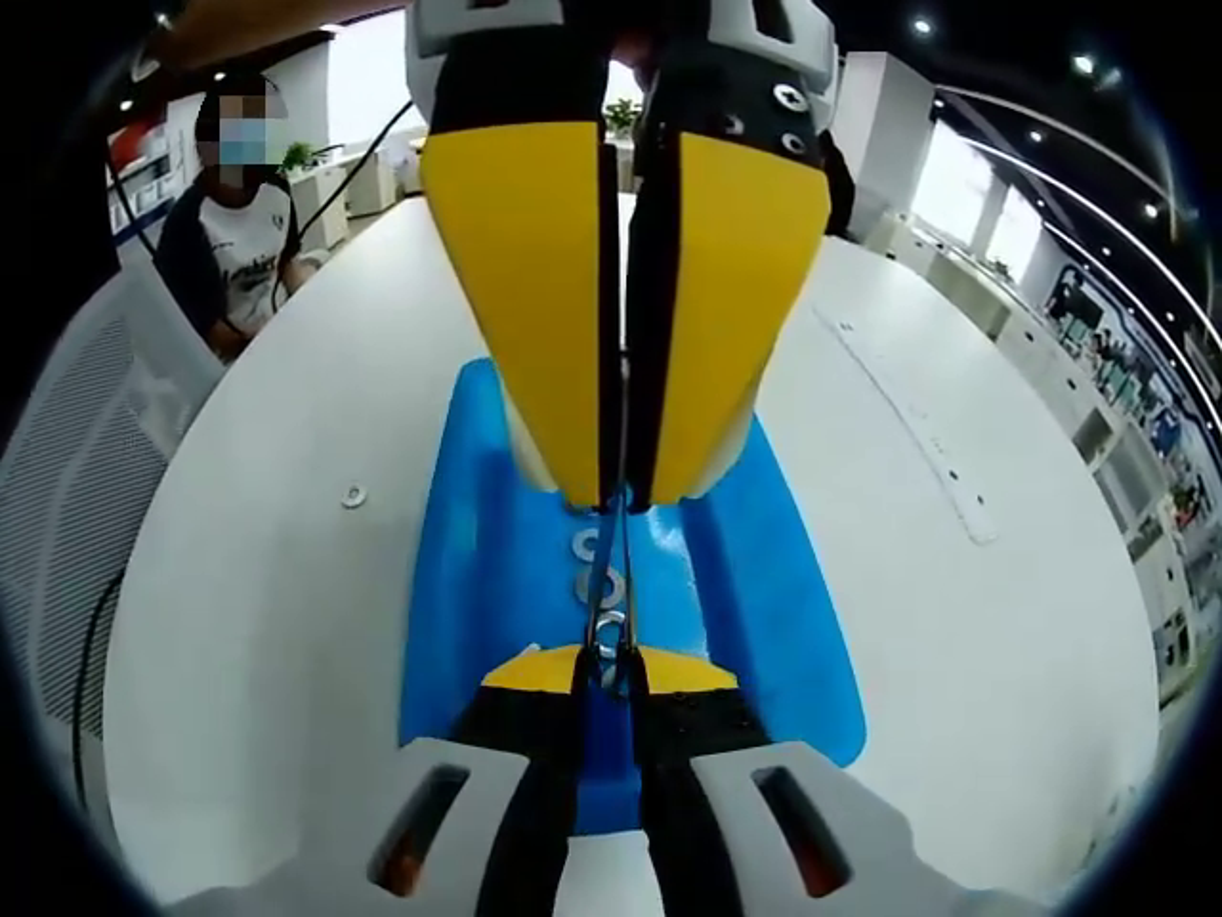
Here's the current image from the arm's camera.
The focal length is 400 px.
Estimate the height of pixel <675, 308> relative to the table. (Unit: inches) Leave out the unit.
5.2
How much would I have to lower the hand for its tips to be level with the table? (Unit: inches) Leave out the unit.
0.7
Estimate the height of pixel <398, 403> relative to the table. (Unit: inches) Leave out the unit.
0.0
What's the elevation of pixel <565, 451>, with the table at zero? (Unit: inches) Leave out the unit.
4.6
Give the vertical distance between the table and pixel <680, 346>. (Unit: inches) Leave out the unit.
5.0
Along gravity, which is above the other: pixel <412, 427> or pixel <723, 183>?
pixel <723, 183>
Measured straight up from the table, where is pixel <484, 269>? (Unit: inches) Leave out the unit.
5.3
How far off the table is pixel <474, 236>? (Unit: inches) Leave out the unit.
5.4
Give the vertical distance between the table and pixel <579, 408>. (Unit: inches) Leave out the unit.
4.8
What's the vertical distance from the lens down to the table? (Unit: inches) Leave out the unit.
6.0
